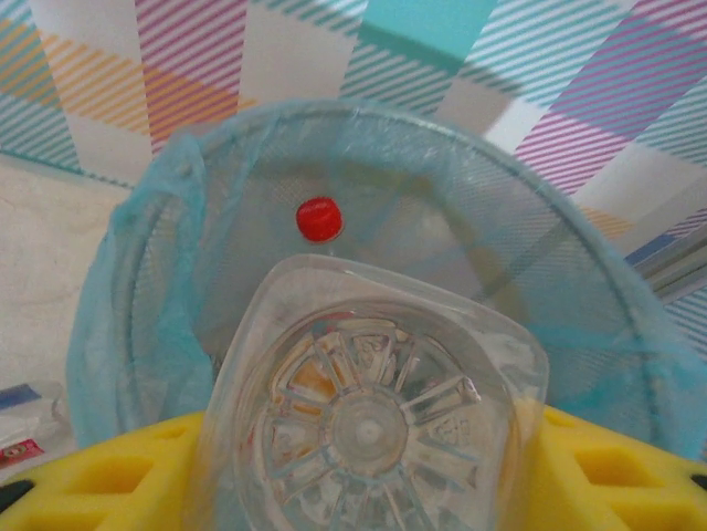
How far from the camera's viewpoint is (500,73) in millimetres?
352

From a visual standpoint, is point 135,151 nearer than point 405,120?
No

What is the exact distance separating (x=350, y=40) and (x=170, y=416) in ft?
1.022

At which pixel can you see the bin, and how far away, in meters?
(133, 254), 0.166 meters

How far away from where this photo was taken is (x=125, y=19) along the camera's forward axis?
1.157 feet

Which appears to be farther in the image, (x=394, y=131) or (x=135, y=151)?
(x=135, y=151)

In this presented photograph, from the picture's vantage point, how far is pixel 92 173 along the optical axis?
0.514m

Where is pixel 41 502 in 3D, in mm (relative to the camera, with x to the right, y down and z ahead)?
(-41, 32, 58)

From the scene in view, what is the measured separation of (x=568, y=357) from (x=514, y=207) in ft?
0.328

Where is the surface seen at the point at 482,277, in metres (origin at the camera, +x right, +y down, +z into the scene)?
(0.099, 0.007, 0.321)

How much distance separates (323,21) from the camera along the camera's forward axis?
0.334 metres

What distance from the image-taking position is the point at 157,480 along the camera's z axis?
0.205 ft

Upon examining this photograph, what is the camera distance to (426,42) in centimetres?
33.9

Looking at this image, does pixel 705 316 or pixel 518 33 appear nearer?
pixel 518 33

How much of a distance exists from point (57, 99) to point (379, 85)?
1.055ft

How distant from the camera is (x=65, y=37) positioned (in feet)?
1.222

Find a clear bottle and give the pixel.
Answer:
[365,398]

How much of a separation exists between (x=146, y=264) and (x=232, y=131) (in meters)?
0.083

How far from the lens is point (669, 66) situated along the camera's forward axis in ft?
1.084
